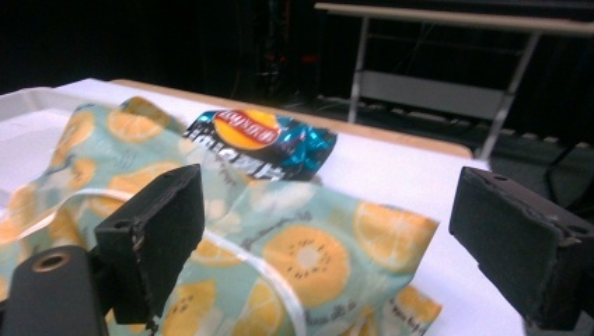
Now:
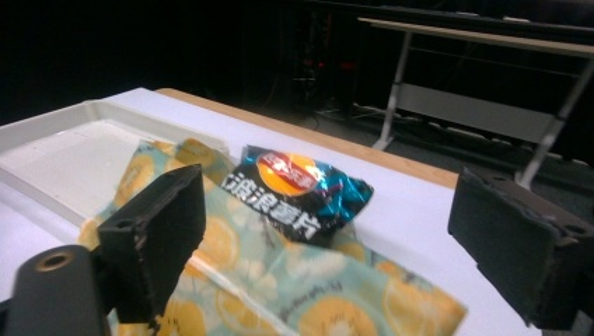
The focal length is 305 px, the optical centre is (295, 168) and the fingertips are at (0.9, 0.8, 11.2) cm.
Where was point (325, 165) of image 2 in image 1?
[286, 119]
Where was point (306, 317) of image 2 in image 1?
[271, 243]
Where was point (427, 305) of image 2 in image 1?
[400, 221]
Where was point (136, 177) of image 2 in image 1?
[74, 133]
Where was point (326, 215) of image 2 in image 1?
[289, 165]
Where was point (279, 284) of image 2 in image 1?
[243, 220]
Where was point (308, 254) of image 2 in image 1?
[273, 187]
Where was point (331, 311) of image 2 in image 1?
[299, 237]
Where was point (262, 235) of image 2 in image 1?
[221, 174]
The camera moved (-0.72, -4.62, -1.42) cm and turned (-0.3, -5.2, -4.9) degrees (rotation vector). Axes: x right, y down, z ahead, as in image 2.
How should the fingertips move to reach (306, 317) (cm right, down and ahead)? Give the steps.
In image 1: (271, 243)
Lens distortion: small
Without the rotation = (271, 243) rotated by (0.3, 5.2, 4.9) degrees = (292, 240)
Parallax in y = 240 - 317 = -77 px
Pixels from centre = 240 - 168 = 72 px
Depth = (focal length * move down - pixels from centre * move ahead) / parallax = (305 * (-4.62) - 72 * (-1.42)) / (-77) = (-1409.1 - (-102.24)) / (-77) = -1306.86 / (-77) = 17.0 cm
Right of the camera = (x - centre x) * depth / focal length = (306 - 295) * 17.0 / 305 = 0.6 cm
Down from the camera = (y - centre y) * depth / focal length = (317 - 168) * 17.0 / 305 = 8.3 cm
Offset = (right, down, depth) - fingertips = (0.6, 8.3, 17.0) - (0.9, 0.8, 11.2) = (-0.3, 7.5, 5.8) cm
Between the fingers? no
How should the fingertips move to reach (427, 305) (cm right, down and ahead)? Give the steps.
In image 1: (400, 221)
Lens distortion: small
Without the rotation = (400, 221) rotated by (0.3, 5.2, 4.9) degrees = (427, 232)
Parallax in y = 232 - 305 = -73 px
Pixels from centre = 232 - 168 = 64 px
Depth = (focal length * move down - pixels from centre * move ahead) / parallax = (305 * (-4.62) - 64 * (-1.42)) / (-73) = (-1409.1 - (-90.88)) / (-73) = -1318.22 / (-73) = 18.1 cm
Right of the camera = (x - centre x) * depth / focal length = (427 - 295) * 18.1 / 305 = 7.8 cm
Down from the camera = (y - centre y) * depth / focal length = (305 - 168) * 18.1 / 305 = 8.1 cm
Offset = (right, down, depth) - fingertips = (7.8, 8.1, 18.1) - (0.9, 0.8, 11.2) = (6.9, 7.3, 6.9) cm
Between the fingers? no
